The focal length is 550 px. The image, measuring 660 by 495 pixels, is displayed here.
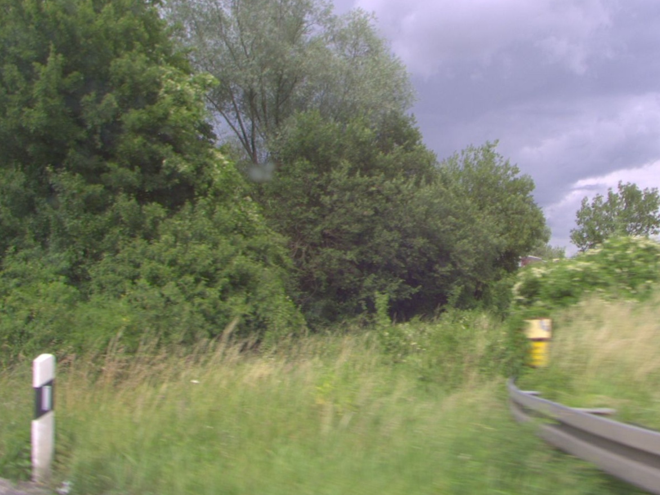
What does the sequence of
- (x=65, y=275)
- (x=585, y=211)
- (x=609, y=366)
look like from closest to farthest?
(x=609, y=366) < (x=65, y=275) < (x=585, y=211)

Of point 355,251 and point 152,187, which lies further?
point 355,251

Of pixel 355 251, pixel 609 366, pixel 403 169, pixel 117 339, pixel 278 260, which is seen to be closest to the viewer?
pixel 609 366

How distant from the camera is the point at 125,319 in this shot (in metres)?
9.49

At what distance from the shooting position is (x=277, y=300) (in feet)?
42.5

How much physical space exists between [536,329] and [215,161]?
9.69 m

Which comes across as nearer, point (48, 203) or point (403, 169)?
point (48, 203)

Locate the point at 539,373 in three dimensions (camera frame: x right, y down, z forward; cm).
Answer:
(226, 130, 569)

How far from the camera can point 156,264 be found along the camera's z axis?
11.4 metres

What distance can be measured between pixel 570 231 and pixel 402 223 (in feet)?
95.0

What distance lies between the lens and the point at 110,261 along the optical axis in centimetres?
1180

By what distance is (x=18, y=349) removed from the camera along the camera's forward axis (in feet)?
36.4

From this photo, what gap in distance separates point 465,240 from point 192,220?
11.5 metres

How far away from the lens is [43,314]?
11.4 m

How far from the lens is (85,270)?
1277cm

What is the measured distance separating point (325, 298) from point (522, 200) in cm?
1558

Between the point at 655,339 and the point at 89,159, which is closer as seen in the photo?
the point at 655,339

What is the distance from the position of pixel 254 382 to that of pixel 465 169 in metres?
23.6

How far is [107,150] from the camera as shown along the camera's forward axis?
14.0 meters

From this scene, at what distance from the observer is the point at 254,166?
909 inches

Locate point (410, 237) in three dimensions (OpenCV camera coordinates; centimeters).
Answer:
(294, -33, 1999)

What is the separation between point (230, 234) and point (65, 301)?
3.95m

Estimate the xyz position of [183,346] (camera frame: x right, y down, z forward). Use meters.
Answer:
(-2.65, 1.75, 10.44)
